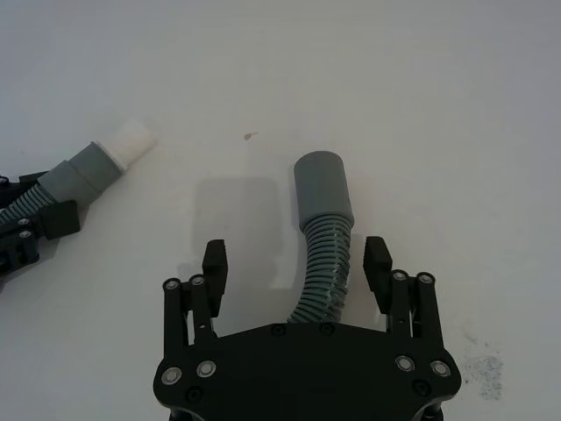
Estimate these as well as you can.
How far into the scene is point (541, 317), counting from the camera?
Point (541, 317) sits about 6 in away.
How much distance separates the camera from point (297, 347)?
4 in or so.
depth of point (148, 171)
8 in or so.
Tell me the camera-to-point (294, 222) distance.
It's about 7 in away.
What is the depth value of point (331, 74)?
It's about 9 in away.
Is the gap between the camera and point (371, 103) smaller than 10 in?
yes
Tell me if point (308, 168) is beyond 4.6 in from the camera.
yes
